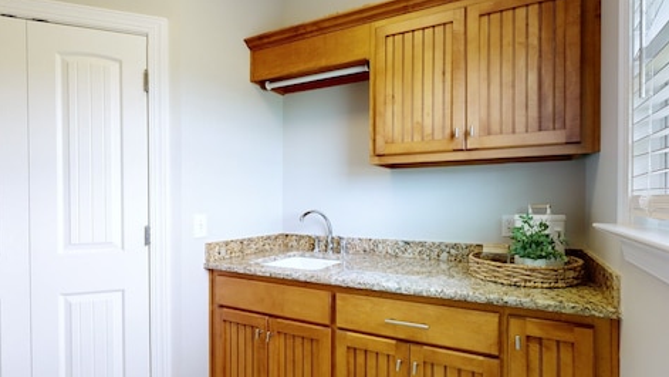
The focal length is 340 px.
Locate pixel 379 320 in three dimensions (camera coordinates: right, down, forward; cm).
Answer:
(19, 53, 133)

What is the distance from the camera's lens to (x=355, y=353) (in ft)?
4.52

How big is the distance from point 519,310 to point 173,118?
170 cm

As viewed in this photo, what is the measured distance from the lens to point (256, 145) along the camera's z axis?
7.07ft

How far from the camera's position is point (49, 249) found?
1583 millimetres

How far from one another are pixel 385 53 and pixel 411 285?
109cm

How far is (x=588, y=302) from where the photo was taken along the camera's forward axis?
1.00 m

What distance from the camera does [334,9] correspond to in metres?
2.18

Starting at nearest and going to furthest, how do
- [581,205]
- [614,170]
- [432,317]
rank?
[614,170] → [432,317] → [581,205]

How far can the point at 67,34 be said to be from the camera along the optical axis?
1.63 m

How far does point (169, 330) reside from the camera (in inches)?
65.7

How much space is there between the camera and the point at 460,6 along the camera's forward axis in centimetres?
147

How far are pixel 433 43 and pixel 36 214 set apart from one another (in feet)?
6.20

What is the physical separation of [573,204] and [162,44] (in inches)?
81.7

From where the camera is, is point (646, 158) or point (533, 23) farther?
point (533, 23)

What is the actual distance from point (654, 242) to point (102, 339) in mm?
2040

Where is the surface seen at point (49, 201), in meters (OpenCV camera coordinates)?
(-1.22, 0.06, 1.59)

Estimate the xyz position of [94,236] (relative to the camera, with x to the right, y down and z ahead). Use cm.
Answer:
(-107, 22, 163)

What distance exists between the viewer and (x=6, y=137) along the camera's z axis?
5.10ft

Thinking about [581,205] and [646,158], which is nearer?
[646,158]

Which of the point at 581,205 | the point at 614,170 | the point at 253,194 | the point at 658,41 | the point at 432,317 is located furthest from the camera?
the point at 253,194

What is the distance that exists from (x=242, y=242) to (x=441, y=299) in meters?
1.22

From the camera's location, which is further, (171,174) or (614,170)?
(171,174)
